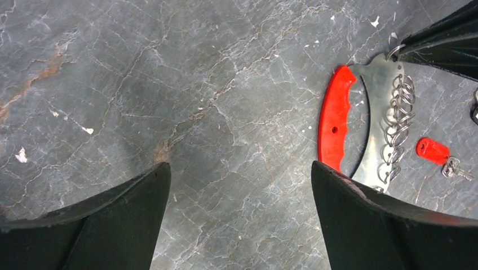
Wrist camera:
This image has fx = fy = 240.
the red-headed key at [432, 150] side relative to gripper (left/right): right
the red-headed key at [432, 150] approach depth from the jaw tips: 7.5 cm
